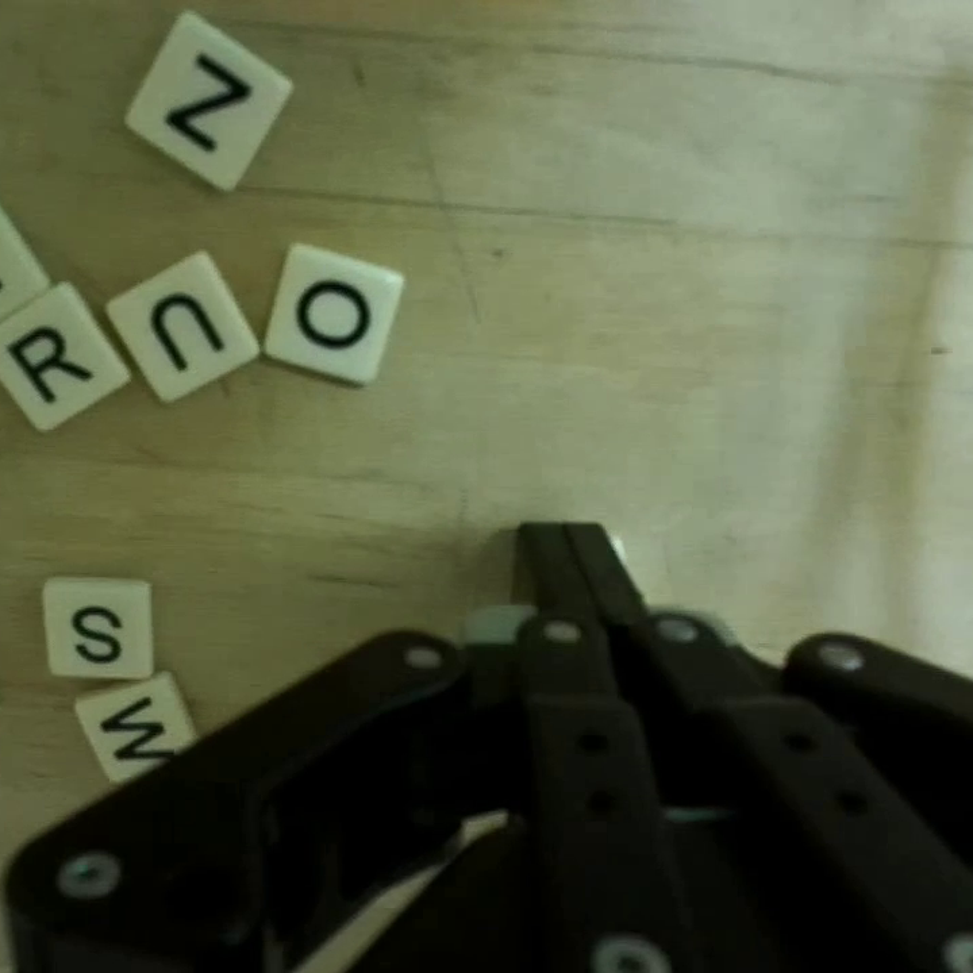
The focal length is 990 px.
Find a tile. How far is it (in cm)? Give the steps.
Location: (210, 103)
Edge pixels: (151, 68), (266, 136)
Apparent size = sqrt((266 - 151)**2 + (136 - 68)**2) = 134 px
True size ~ 1.9 cm
Depth = focal length * true size / apparent size = 990 * 1.9 / 134 = 14.0 cm
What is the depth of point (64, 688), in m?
0.187
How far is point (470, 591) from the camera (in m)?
0.179
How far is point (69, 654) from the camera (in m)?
0.180
